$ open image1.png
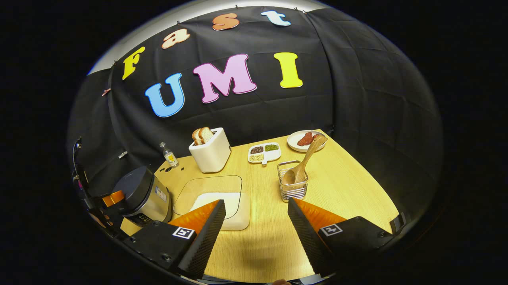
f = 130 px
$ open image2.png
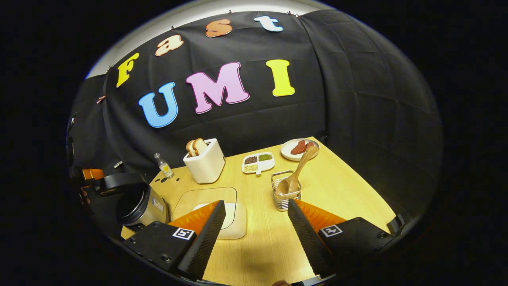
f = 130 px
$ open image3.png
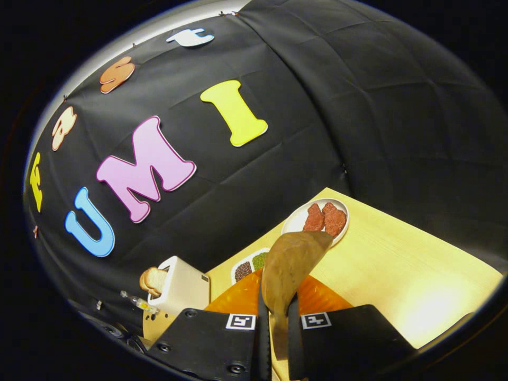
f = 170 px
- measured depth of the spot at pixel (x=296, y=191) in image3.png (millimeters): 748
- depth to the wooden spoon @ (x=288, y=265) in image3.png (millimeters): 94
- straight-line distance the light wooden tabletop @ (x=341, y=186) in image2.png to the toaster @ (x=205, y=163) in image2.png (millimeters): 559
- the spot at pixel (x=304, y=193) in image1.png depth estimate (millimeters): 324
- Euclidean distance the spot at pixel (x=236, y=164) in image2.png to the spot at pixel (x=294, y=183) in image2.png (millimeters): 415
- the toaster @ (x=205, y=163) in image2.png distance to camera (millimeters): 528
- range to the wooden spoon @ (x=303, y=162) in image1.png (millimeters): 324
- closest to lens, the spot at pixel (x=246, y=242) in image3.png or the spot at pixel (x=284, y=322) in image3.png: spot at pixel (x=284, y=322) in image3.png
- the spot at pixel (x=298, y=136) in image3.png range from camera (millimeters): 704
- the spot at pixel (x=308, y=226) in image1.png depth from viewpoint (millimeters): 74
